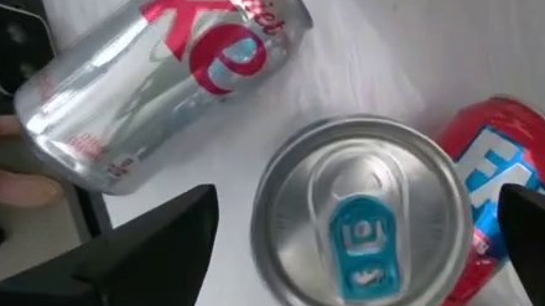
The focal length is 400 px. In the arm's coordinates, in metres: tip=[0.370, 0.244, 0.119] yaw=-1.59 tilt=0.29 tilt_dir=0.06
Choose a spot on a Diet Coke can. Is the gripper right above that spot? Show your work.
Diet Coke can: at (165, 56)
Going straight down, the gripper lands at: (363, 204)
Offset right in the picture ≈ -0.073 m
Offset up in the picture ≈ 0.046 m
Picture right, in the arm's axes = (cos(yaw), sin(yaw)) = (cos(-1.59), sin(-1.59)) = (-0.019, -1.000)
Picture up, in the arm's axes = (-sin(yaw), cos(yaw)) = (1.000, -0.019)
Move = offset right × picture right + offset up × picture up = -0.073 × (-0.019, -1.000) + 0.046 × (1.000, -0.019) = (0.047, 0.072) m
New position = tip + move = (0.370, 0.244) + (0.047, 0.072) = (0.417, 0.316) m
Distance to move = √(0.047² + 0.072²) = 0.086 m
Lined up (within 0.02 m)? 0.086 ≥ 0.02, so no
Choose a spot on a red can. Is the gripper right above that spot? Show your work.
Red can: at (512, 156)
Going straight down, the gripper lands at: (363, 204)
Offset right in the picture ≈ 0.066 m
Offset up in the picture ≈ 0.006 m
Picture right, in the arm's axes = (cos(yaw), sin(yaw)) = (cos(-1.59), sin(-1.59)) = (-0.019, -1.000)
Picture up, in the arm's axes = (-sin(yaw), cos(yaw)) = (1.000, -0.019)
Move = offset right × picture right + offset up × picture up = 0.066 × (-0.019, -1.000) + 0.006 × (1.000, -0.019) = (0.005, -0.066) m
New position = tip + move = (0.370, 0.244) + (0.005, -0.066) = (0.375, 0.178) m
Distance to move = √(0.005² + (-0.066)²) = 0.066 m
Lined up (within 0.02 m)? 0.066 ≥ 0.02, so no
